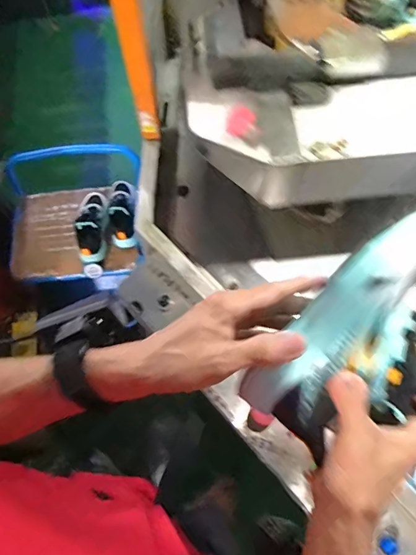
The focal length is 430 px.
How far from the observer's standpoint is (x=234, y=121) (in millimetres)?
589

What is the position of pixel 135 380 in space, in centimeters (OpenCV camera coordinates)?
(-5.3, 7.5, 31.7)

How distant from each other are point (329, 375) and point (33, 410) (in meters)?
0.233

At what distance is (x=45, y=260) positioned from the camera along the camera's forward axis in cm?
118.0

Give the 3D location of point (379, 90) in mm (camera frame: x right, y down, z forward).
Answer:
(234, -254, 591)

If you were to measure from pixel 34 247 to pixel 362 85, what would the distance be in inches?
36.60

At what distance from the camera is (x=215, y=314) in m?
0.326

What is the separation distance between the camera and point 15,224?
122.4 cm

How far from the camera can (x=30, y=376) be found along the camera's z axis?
0.335 m

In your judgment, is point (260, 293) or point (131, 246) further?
point (131, 246)

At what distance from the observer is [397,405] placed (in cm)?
32.6

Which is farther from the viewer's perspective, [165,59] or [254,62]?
[165,59]

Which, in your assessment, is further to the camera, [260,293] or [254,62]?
[254,62]

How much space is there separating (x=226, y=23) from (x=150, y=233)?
2.320 ft

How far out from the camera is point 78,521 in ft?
1.130

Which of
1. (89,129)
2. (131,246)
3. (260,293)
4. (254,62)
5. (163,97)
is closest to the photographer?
(260,293)

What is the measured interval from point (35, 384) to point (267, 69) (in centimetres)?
47.5

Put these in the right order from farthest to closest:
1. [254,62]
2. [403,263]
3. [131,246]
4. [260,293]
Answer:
1. [131,246]
2. [254,62]
3. [260,293]
4. [403,263]

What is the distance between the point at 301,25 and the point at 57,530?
673mm

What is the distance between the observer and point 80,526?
33.8cm

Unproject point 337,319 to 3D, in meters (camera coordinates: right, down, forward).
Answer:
(0.092, 0.030, 0.308)

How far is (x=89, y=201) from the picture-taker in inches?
46.96

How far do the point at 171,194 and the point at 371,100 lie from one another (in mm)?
462
